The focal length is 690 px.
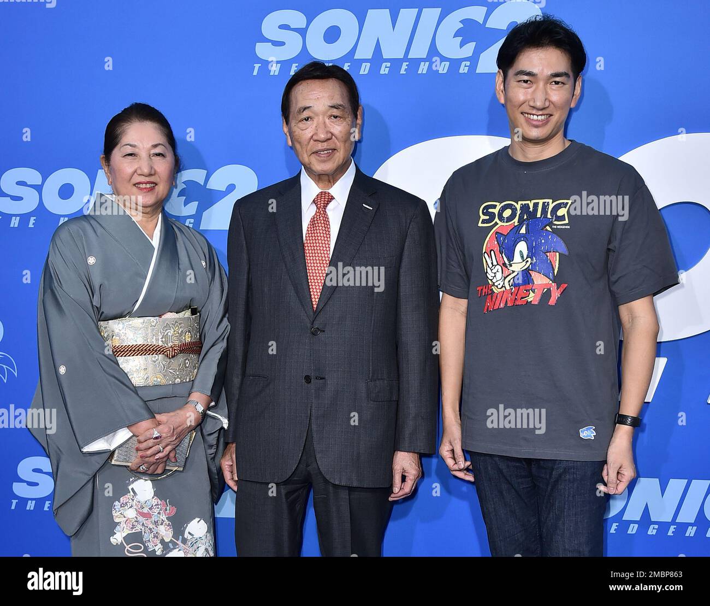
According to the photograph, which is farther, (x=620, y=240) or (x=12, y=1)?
(x=12, y=1)

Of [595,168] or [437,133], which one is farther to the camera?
[437,133]

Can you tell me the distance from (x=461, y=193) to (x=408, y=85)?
0.69m

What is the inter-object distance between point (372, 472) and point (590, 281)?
104cm

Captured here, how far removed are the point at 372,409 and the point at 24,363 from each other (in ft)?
5.89

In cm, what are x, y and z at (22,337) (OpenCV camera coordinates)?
(-158, 17, 329)

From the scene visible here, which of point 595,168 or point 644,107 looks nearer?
point 595,168

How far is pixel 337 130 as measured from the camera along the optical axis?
2635 mm

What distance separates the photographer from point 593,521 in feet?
7.82

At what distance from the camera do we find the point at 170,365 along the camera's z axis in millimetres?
2719

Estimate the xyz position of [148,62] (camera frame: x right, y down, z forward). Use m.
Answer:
(-0.95, -1.11, 3.19)

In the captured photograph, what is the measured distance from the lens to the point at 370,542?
2.61m

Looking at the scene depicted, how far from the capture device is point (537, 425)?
2.43 metres

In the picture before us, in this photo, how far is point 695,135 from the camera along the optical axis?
2.94m

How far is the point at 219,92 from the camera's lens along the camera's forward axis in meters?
3.16

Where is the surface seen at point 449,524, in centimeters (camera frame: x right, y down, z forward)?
(43, 101, 314)

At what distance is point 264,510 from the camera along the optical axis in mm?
2586

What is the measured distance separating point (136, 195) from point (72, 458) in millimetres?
1067

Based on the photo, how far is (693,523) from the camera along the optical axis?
3.02m

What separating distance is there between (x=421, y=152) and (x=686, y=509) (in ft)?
6.39

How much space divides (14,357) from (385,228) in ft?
6.33
